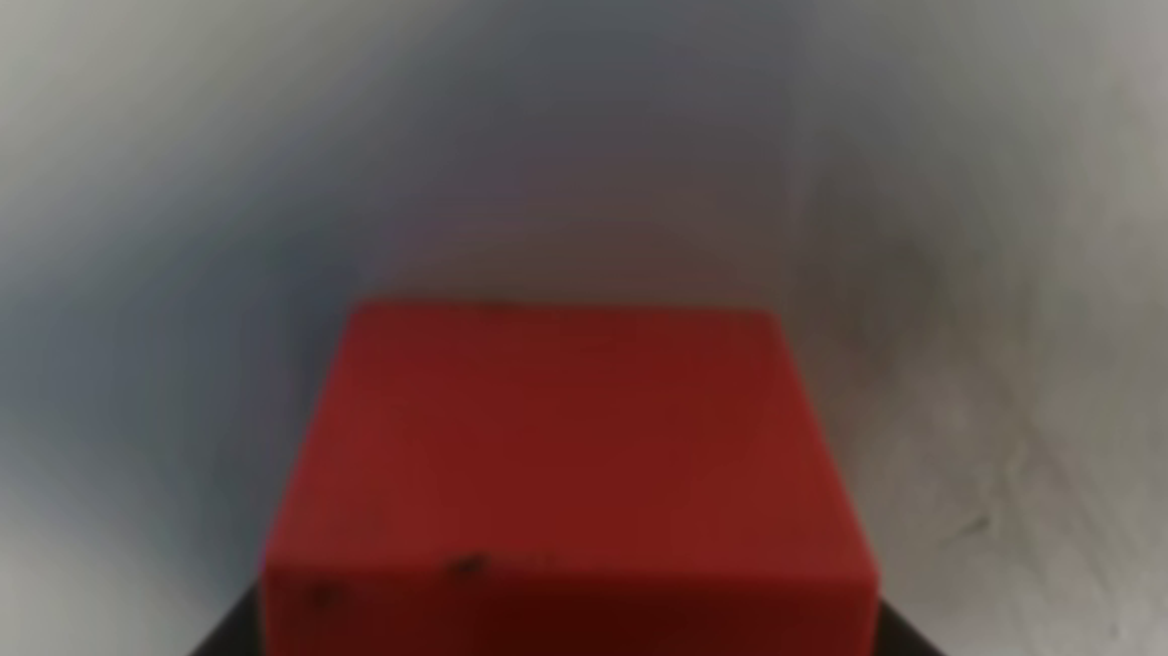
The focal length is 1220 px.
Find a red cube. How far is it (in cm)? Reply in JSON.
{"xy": [564, 485], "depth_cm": 9.2}
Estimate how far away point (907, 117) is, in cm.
11.8
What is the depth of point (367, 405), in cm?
10.3
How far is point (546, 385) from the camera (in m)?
0.108
